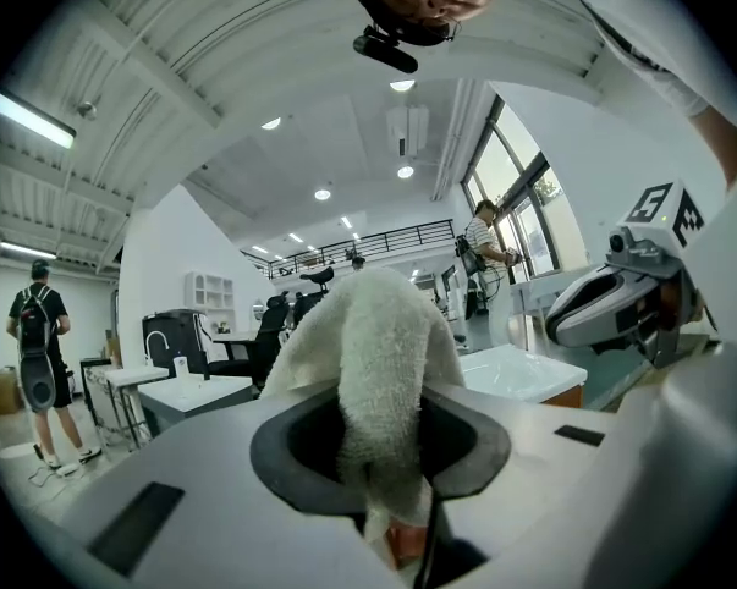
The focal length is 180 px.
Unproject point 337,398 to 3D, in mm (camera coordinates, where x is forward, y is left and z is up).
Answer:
(78, 14, -48)

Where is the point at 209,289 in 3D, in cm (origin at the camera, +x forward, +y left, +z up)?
(335.5, 347.5, 10.1)

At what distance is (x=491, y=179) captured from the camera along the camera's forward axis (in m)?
4.00

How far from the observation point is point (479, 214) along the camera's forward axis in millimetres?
1987

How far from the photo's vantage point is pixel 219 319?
11.530ft

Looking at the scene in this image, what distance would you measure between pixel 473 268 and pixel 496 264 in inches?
10.78

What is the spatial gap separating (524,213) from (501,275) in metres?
3.15

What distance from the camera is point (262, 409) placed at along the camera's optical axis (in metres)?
0.06

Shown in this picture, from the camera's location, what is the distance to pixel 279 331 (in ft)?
5.45

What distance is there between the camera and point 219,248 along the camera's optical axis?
372.0 cm

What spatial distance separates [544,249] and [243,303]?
731.3 cm

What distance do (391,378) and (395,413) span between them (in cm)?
1.6

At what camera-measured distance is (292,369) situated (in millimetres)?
100

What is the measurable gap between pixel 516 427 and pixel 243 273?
226.59 inches

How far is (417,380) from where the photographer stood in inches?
3.06

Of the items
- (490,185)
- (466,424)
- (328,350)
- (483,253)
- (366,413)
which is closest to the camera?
(466,424)

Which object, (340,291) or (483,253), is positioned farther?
(483,253)

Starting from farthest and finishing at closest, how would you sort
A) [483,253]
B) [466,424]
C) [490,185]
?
[490,185] → [483,253] → [466,424]

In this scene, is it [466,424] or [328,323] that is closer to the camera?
[466,424]

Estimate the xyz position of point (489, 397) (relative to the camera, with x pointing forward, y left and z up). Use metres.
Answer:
(0.064, -0.050, -0.044)

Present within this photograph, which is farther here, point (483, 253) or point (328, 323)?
point (483, 253)

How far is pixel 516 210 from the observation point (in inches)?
141.31
